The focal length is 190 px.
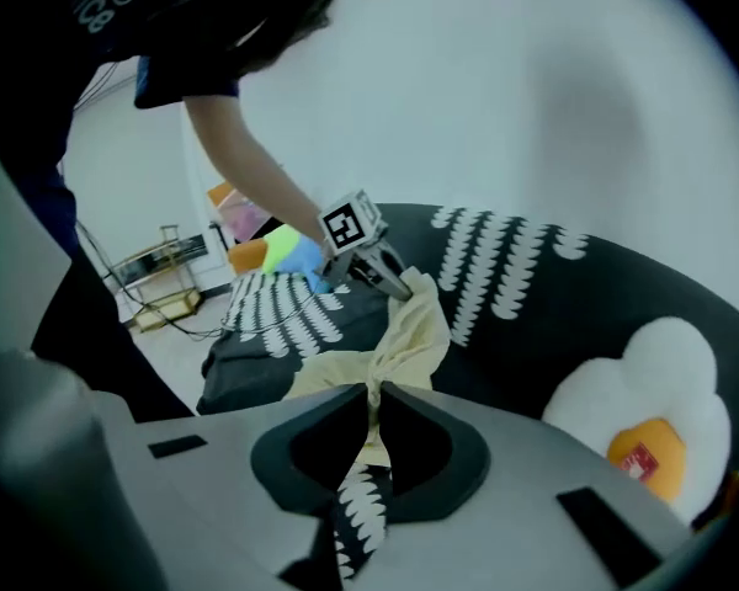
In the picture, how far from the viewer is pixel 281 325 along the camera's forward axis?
488 mm

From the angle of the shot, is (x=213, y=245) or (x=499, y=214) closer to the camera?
(x=499, y=214)

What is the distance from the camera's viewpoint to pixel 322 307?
554 millimetres

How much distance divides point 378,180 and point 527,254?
0.57m

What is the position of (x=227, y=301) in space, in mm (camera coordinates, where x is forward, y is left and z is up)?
(1442, 1267, -55)

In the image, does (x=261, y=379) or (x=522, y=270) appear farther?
(x=261, y=379)

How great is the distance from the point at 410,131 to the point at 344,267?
0.45 meters

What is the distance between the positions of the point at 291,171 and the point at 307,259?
55.90 inches

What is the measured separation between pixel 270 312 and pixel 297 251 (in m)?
0.24

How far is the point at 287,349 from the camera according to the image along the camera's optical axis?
0.41m

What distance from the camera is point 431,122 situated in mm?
344

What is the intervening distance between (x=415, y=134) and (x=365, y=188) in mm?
345

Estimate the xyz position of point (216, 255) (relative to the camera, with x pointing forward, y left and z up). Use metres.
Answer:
(1.431, 1.417, 0.361)

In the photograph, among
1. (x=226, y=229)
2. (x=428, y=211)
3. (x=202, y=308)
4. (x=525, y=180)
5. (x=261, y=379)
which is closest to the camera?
(x=525, y=180)

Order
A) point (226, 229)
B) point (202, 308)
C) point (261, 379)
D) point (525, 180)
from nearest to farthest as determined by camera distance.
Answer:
point (525, 180), point (261, 379), point (226, 229), point (202, 308)

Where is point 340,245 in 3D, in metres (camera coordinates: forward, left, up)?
(0.268, 0.043, 0.073)

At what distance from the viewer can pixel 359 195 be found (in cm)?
24.5

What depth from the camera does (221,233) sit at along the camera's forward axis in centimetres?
113.2

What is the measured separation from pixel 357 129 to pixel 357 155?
0.11m

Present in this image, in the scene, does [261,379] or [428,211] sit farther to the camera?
[428,211]

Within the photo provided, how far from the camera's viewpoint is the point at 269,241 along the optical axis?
823 mm

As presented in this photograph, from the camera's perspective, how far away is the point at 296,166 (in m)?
1.46

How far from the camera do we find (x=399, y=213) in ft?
1.71
